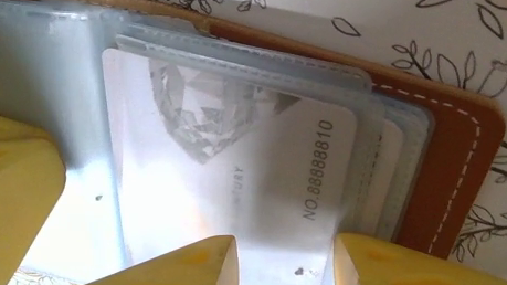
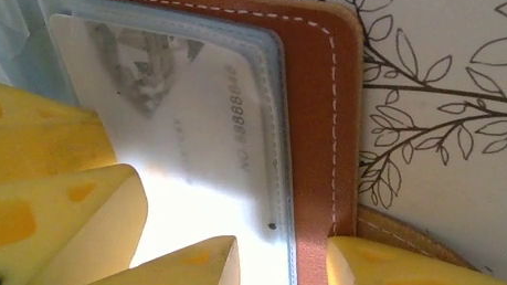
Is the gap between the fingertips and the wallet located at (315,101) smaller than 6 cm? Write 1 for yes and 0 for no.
1
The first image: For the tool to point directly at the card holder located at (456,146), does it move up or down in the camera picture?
Up.
